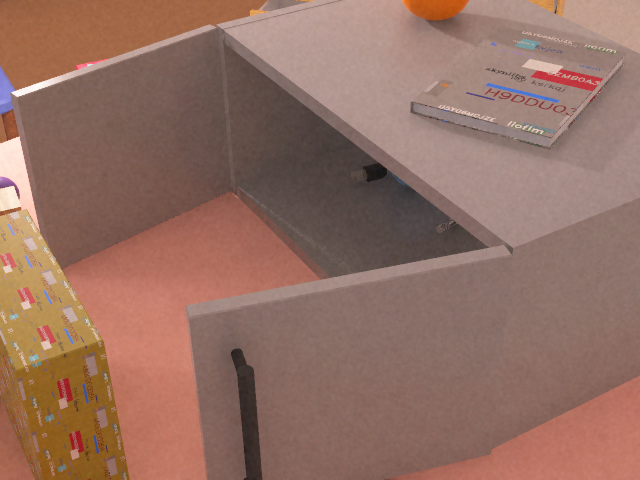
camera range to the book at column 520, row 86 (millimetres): 883
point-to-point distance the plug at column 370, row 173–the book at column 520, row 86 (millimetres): 278
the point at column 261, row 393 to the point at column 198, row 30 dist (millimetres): 465
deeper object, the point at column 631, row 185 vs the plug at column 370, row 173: plug at column 370, row 173
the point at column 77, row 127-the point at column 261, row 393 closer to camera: point at column 261, row 393
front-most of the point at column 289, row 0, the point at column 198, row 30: point at column 198, row 30
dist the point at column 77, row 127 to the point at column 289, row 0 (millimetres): 1834
